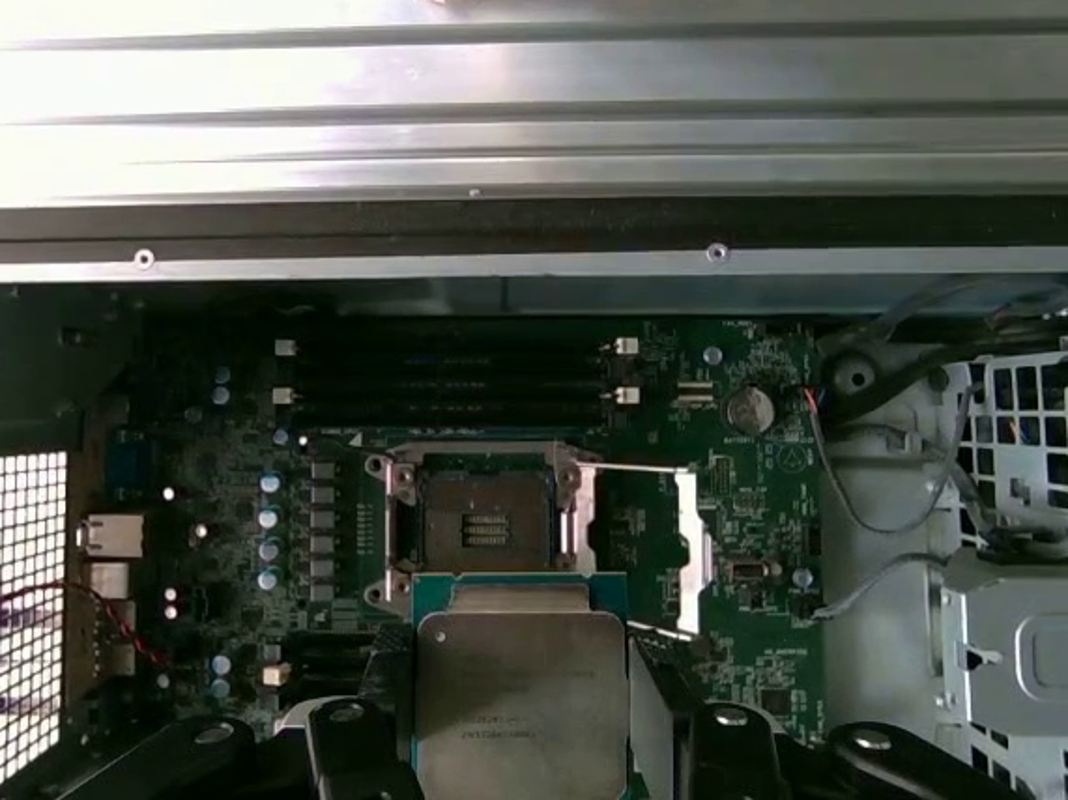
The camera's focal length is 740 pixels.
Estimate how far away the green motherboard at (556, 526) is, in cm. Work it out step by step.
Actual size ≈ 28.2 cm
Edges: (148, 519), (819, 531)
Size in the image = √((819 - 148)² + (531 - 519)²) = 671 px
Distance = focal length · actual size / size in the image = 740 · 28.2 / 671 = 31.1 cm
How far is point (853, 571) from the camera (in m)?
0.33
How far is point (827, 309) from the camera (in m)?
0.30
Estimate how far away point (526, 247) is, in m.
0.17
